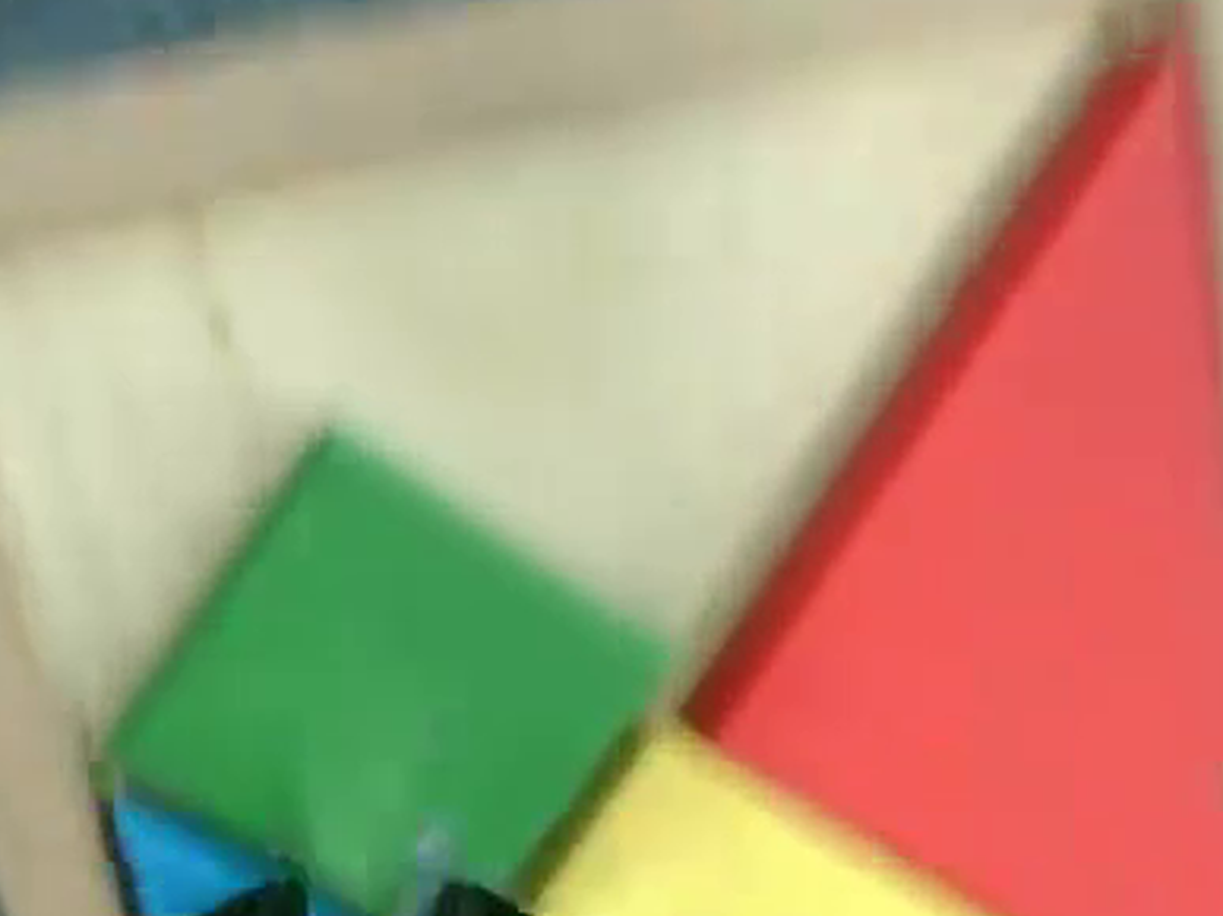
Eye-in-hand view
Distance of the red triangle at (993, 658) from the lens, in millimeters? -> 121 millimeters
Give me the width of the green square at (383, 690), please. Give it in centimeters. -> 3.5 centimeters
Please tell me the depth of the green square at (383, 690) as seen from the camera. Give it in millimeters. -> 120 millimeters
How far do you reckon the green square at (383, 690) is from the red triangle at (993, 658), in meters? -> 0.052 meters
